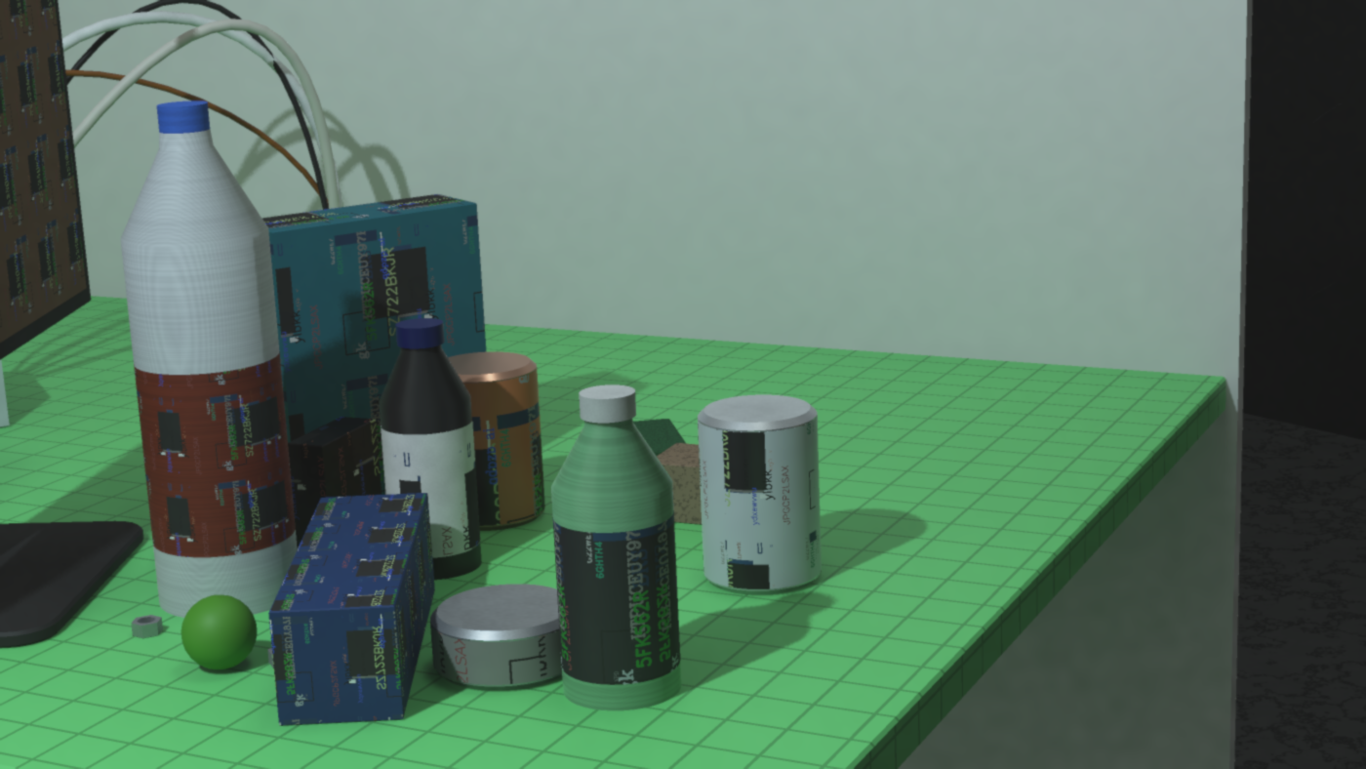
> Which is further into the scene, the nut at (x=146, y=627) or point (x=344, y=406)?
Point (x=344, y=406)
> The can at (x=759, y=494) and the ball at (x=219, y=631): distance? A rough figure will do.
About 0.3 m
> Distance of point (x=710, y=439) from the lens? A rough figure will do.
About 1.3 m
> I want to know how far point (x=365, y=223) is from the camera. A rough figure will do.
About 1.5 m
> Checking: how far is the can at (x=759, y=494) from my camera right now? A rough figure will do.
About 1.3 m
